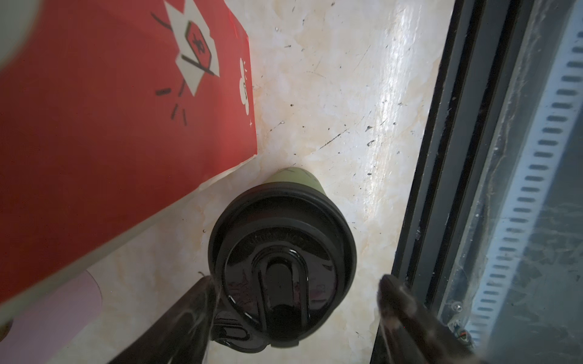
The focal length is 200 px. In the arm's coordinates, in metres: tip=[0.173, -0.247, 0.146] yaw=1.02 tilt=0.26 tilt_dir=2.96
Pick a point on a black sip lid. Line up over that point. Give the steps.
Black sip lid: pixel (281, 252)
Where the gripper would land: (294, 275)
Error right in the image ≈ -0.006 m
Error up in the image ≈ 0.012 m
Image right, in the arm's axes = (cos(yaw), sin(yaw)) = (cos(1.02), sin(1.02)) = (0.523, 0.852)
Image up, in the arm's axes = (-sin(yaw), cos(yaw)) = (-0.852, 0.523)
Move = error right · image right + error up · image up = -0.006 · (0.523, 0.852) + 0.012 · (-0.852, 0.523) = (-0.013, 0.001) m
Goal = tip + move = (0.173, -0.247) + (-0.013, 0.001) = (0.160, -0.246) m
Distance to move = √((-0.013)² + 0.001²) = 0.013 m
Lined up to begin with (within 0.02 m)? 0.013 < 0.02, so yes
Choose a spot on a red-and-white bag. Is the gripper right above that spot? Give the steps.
Red-and-white bag: pixel (94, 126)
Where the gripper would land: (294, 275)
Error right in the image ≈ -0.041 m
Error up in the image ≈ 0.070 m
Image right, in the arm's axes = (cos(yaw), sin(yaw)) = (cos(1.02), sin(1.02)) = (0.523, 0.852)
Image up, in the arm's axes = (-sin(yaw), cos(yaw)) = (-0.852, 0.523)
Move = error right · image right + error up · image up = -0.041 · (0.523, 0.852) + 0.070 · (-0.852, 0.523) = (-0.081, 0.002) m
Goal = tip + move = (0.173, -0.247) + (-0.081, 0.002) = (0.092, -0.245) m
Distance to move = √((-0.081)² + 0.002²) = 0.081 m
Lined up (within 0.02 m)? 0.081 ≥ 0.02, so no
